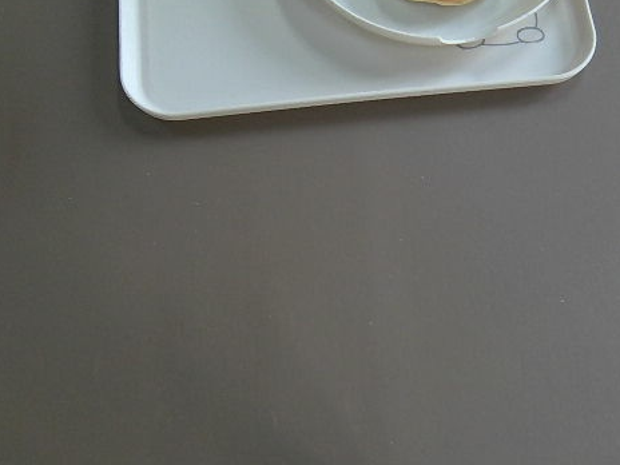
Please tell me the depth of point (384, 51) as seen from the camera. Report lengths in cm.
Point (384, 51) sits about 40.8cm away.

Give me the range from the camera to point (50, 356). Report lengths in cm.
Depth: 36.1cm.

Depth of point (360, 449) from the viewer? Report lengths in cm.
Around 33.5cm.

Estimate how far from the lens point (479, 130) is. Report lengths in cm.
About 39.1cm.

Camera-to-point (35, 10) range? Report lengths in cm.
About 43.4cm.

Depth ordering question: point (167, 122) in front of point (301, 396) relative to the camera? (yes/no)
no

